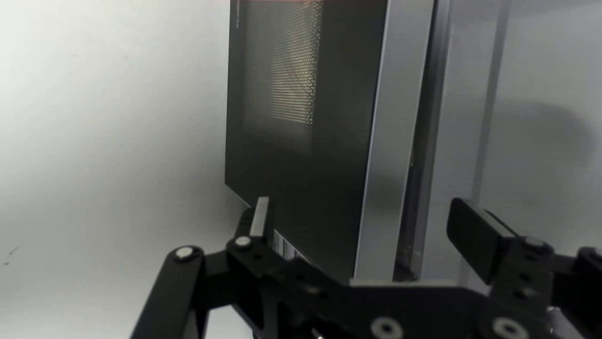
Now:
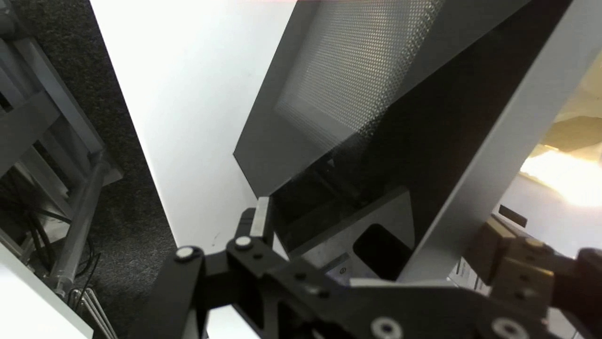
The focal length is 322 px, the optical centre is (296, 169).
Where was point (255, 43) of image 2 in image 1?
[84, 21]
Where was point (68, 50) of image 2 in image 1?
out of view
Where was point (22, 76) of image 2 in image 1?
out of view
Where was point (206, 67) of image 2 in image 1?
[15, 35]
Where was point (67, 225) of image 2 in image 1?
out of view
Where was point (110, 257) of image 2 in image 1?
out of view
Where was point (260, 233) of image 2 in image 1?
on the gripper
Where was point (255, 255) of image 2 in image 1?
on the gripper
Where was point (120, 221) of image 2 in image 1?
out of view
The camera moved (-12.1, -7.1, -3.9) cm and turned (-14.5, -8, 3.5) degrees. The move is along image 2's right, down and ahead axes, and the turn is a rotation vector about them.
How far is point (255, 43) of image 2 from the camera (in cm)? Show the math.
Match in image 1: (84, 21)
Lens distortion: small
With the camera's turn undone = (84, 21) rotated by (14.5, 8, -3.5) degrees = (106, -60)
Disparity in x = 106 - 255 = -149 px
Pixels from centre = 106 - 296 = -190 px
Depth = (focal length * move right - pixels from centre * move ahead) / disparity = (322 * (-12.1) - (-190) * (-3.9)) / (-149) = (-3896.2 - 741) / (-149) = -4637.2 / (-149) = 31.1 cm
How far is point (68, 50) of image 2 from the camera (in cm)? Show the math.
Match in image 1: out of view, so can't triangulate
Depth ~ 100.5 cm
